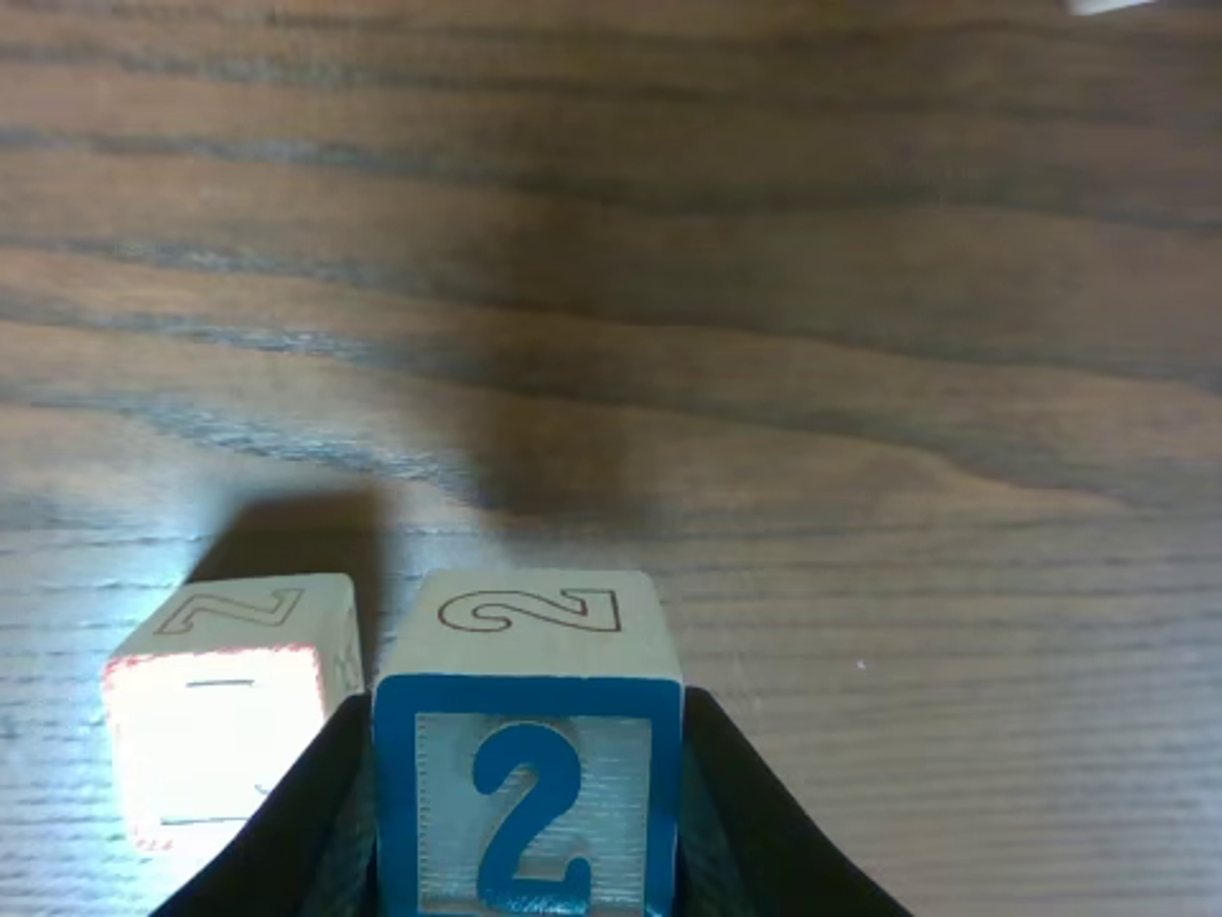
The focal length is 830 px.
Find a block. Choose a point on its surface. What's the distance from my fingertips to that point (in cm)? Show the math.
Where the fingertips would meet: at (510, 758), depth ≈ 9.5 cm
Block: at (528, 701), depth ≈ 7.6 cm
Ahead = object depth − fingertip depth = 7.6 − 9.5 = -1.9 cm
Right of the fingertips ≈ 0.2 cm
Down from the fingertips ≈ -1.2 cm
Distance = √(ahead² + right² + down²) = √((-1.9)² + 0.2² + (-1.2)²) = 2.3 cm
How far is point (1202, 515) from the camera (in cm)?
14.4
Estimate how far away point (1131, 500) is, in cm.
14.3
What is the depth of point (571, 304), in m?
0.14
